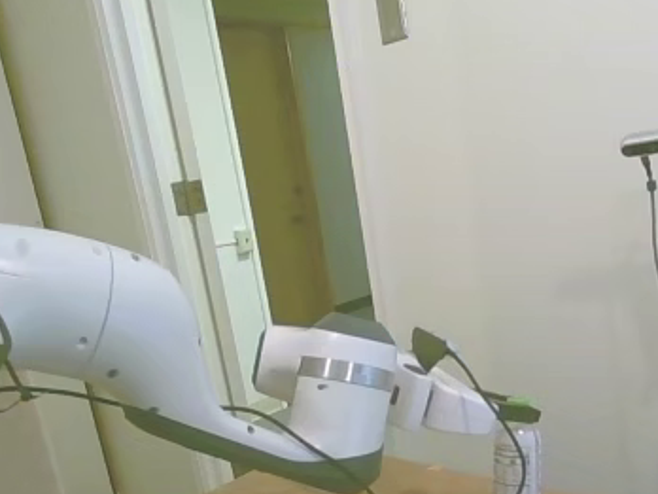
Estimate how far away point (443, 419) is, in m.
0.796
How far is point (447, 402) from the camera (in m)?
0.793
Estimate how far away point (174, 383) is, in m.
0.579
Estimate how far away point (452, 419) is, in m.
0.797
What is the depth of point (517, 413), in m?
0.907
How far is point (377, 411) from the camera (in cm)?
72.6
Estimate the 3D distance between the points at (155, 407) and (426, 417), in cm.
30.4
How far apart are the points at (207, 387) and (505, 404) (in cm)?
40.2
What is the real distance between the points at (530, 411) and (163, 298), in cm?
49.7
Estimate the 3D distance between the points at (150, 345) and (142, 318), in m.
0.022
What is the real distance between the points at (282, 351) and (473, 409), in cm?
21.2
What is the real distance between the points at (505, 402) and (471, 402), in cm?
10.7
